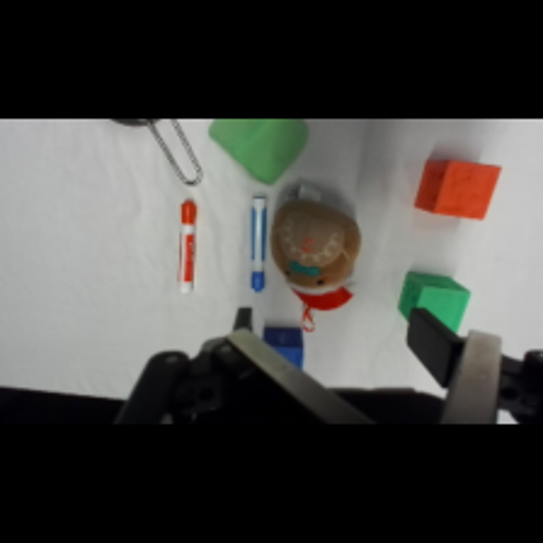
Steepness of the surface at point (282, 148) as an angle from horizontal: 42 degrees
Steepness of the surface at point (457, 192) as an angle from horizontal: 2 degrees
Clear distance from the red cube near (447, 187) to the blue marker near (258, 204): 17.6 centimetres
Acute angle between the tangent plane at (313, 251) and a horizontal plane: 5 degrees
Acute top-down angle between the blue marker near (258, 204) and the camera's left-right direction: 89 degrees
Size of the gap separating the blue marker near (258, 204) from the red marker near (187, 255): 7.2 centimetres
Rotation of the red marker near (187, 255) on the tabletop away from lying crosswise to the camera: 81 degrees
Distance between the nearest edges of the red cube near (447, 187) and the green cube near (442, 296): 7.5 centimetres
